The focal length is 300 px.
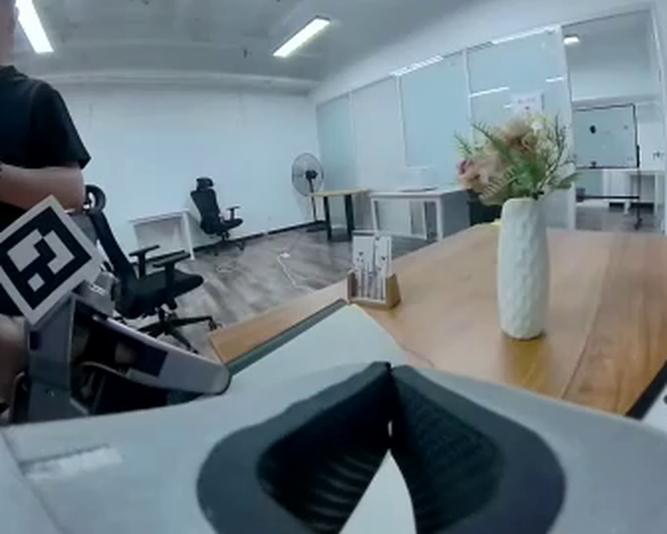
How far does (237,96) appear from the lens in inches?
188.59

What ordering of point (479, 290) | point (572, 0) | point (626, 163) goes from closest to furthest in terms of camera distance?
point (479, 290) < point (572, 0) < point (626, 163)

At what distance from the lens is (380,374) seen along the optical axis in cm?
10.1

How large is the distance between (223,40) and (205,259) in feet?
11.91

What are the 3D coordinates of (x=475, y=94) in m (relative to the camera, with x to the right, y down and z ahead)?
(1.636, -2.021, 2.897)

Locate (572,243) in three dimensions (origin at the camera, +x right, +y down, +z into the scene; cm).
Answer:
(67.8, -4.8, 69.4)

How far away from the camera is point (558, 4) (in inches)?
69.98

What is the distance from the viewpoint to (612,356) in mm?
288

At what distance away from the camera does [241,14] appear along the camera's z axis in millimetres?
3534

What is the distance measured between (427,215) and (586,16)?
10.106 ft

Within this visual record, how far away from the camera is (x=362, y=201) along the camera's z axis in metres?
4.69

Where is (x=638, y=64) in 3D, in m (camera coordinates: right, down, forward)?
(3.218, -2.089, 1.740)

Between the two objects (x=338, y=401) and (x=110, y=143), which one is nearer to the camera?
(x=338, y=401)

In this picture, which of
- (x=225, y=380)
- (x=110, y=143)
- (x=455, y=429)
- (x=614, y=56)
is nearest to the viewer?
(x=455, y=429)

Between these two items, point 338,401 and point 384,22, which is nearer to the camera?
point 338,401

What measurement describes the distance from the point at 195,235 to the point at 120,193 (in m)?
1.34

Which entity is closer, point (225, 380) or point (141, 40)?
point (225, 380)

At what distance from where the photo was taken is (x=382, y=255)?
57.9 cm

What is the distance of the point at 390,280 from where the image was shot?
1.876 feet

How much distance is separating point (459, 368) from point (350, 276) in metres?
0.31

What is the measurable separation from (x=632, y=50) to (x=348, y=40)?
413.7 cm

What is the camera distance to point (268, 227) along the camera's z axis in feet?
17.77

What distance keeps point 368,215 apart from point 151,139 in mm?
3675
